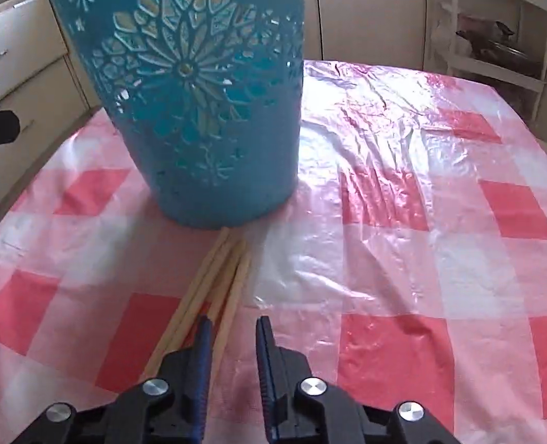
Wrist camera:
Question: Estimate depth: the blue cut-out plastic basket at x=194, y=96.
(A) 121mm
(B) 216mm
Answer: A

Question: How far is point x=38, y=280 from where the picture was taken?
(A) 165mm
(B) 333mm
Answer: A

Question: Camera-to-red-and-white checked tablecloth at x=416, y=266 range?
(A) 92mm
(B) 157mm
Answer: B

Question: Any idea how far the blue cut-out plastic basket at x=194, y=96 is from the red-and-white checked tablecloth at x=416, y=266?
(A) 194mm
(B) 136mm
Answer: B

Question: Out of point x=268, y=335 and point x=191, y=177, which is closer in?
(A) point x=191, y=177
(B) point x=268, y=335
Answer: B

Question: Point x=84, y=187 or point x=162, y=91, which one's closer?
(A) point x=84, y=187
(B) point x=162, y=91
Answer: B

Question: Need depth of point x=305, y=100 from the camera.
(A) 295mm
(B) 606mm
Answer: A

